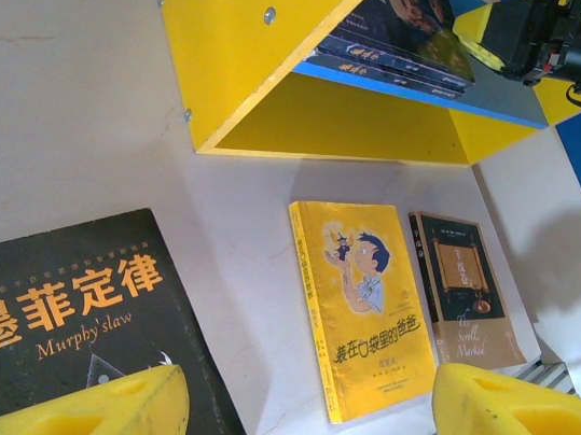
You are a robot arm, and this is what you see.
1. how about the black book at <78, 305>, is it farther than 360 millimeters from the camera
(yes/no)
no
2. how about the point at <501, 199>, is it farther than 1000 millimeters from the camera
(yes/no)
no
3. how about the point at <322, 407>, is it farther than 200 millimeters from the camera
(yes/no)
yes
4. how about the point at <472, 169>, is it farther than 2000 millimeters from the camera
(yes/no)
no
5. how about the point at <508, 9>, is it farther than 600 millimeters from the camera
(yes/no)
no
